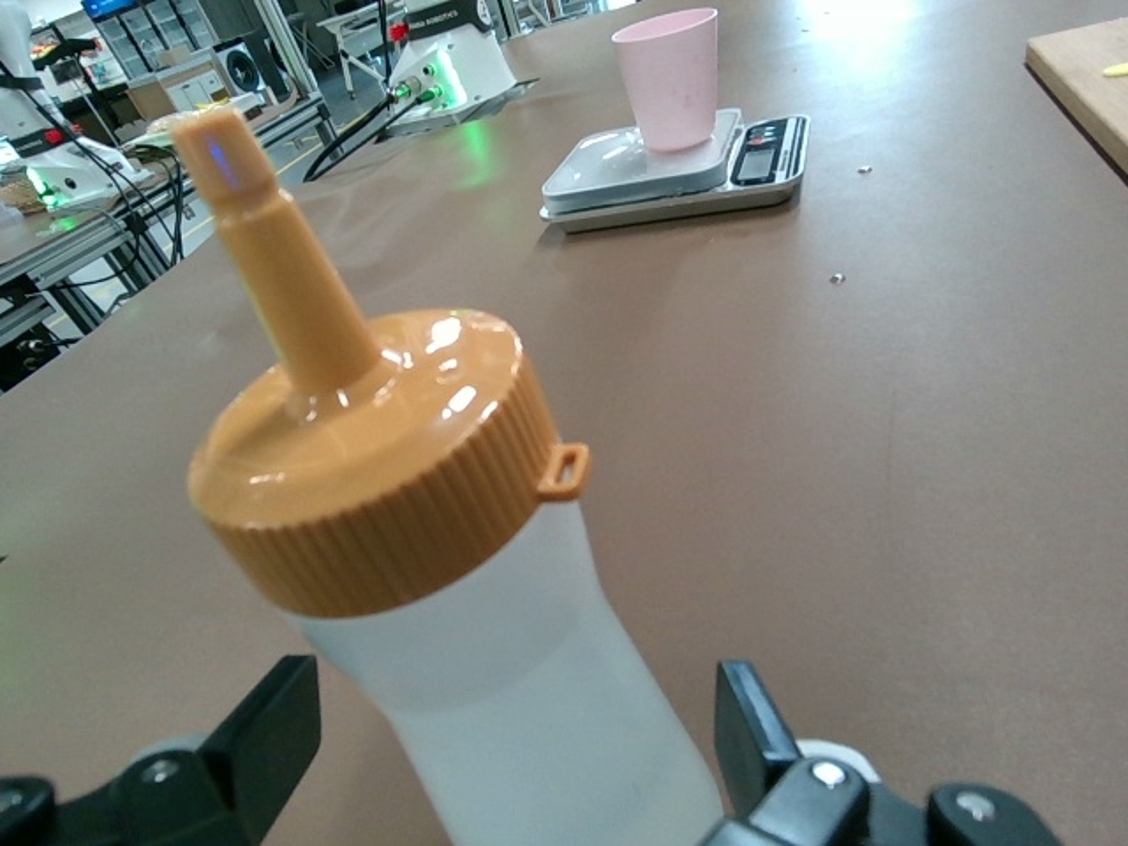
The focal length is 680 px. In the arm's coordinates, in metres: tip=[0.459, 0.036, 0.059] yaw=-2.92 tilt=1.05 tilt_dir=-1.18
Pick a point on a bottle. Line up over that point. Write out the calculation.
Bottle: pixel (476, 617)
Where the gripper would land: (596, 795)
Error right in the image ≈ 0.017 m, ignoring height (the point only appears left of the landing spot because of the viewpoint)
Error up in the image ≈ -0.035 m, ignoring height (the point only appears above the landing spot because of the viewpoint)
Image right, in the arm's axes = (cos(yaw), sin(yaw)) = (cos(-2.92), sin(-2.92)) = (-0.976, -0.220)
Image up, in the arm's axes = (-sin(yaw), cos(yaw)) = (0.220, -0.976)
Move = error right × image right + error up × image up = 0.017 × (-0.976, -0.220) + (-0.035) × (0.220, -0.976) = (-0.024, 0.030) m
Target = tip + move = (0.459, 0.036) + (-0.024, 0.030) = (0.435, 0.066) m
Length of the move = √((-0.024)² + 0.030²) = 0.038 m
Lined up before the move (within 0.02 m)? 0.038 ≥ 0.02, so no
